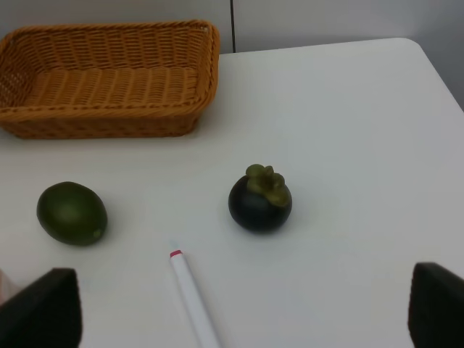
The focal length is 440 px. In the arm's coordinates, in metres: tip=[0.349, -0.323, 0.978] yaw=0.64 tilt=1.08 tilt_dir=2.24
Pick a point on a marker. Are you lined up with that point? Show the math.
Marker: pixel (194, 297)
Going straight down, the gripper lands: below the image
Offset right in the image ≈ -0.050 m
Offset up in the image ≈ 0.108 m
Image right, in the arm's axes = (cos(yaw), sin(yaw)) = (cos(0.64), sin(0.64)) = (0.802, 0.597)
Image up, in the arm's axes = (-sin(yaw), cos(yaw)) = (-0.597, 0.802)
Move = offset right × image right + offset up × image up = -0.050 × (0.802, 0.597) + 0.108 × (-0.597, 0.802) = (-0.105, 0.057) m
New position = tip + move = (0.349, -0.323) + (-0.105, 0.057) = (0.244, -0.266) m
Distance to move = √((-0.105)² + 0.057²) = 0.119 m
Lined up (within 0.02 m)? 0.119 ≥ 0.02, so no
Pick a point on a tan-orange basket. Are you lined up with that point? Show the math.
Tan-orange basket: pixel (109, 119)
Going straight down, the gripper lands: below the image
Offset right in the image ≈ -0.155 m
Offset up in the image ≈ 0.316 m
Image right, in the arm's axes = (cos(yaw), sin(yaw)) = (cos(0.64), sin(0.64)) = (0.802, 0.597)
Image up, in the arm's axes = (-sin(yaw), cos(yaw)) = (-0.597, 0.802)
Move = offset right × image right + offset up × image up = -0.155 × (0.802, 0.597) + 0.316 × (-0.597, 0.802) = (-0.313, 0.161) m
New position = tip + move = (0.349, -0.323) + (-0.313, 0.161) = (0.036, -0.162) m
Distance to move = √((-0.313)² + 0.161²) = 0.352 m
Lined up (within 0.02 m)? 0.352 ≥ 0.02, so no
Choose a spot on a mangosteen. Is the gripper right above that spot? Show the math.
Mangosteen: pixel (260, 199)
Going straight down, the gripper lands: below the image
Offset right in the image ≈ 0.011 m
Offset up in the image ≈ 0.186 m
Image right, in the arm's axes = (cos(yaw), sin(yaw)) = (cos(0.64), sin(0.64)) = (0.802, 0.597)
Image up, in the arm's axes = (-sin(yaw), cos(yaw)) = (-0.597, 0.802)
Move = offset right × image right + offset up × image up = 0.011 × (0.802, 0.597) + 0.186 × (-0.597, 0.802) = (-0.102, 0.156) m
New position = tip + move = (0.349, -0.323) + (-0.102, 0.156) = (0.247, -0.167) m
Distance to move = √((-0.102)² + 0.156²) = 0.186 m
Lined up (within 0.02 m)? 0.186 ≥ 0.02, so no
